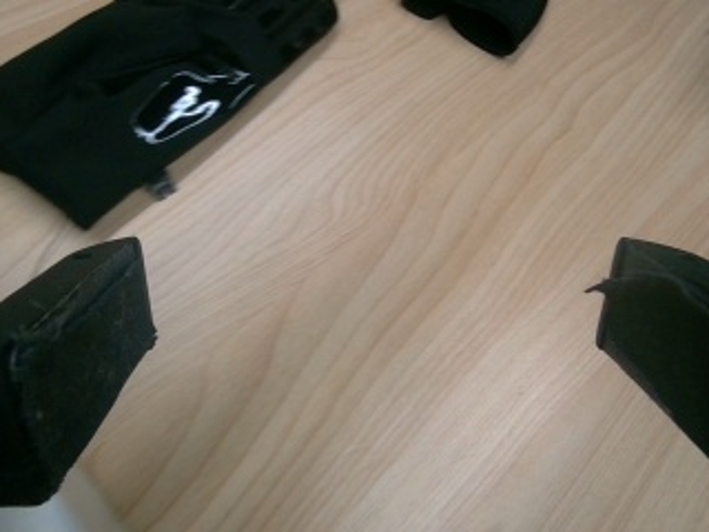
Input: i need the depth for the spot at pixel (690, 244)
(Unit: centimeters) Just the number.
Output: 28.4
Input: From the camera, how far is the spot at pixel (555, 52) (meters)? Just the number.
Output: 0.325
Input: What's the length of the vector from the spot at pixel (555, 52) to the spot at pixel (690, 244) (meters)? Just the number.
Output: 0.151
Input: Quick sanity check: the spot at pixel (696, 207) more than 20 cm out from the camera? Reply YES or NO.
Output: YES
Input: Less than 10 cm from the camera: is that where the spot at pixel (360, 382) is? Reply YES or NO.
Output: NO
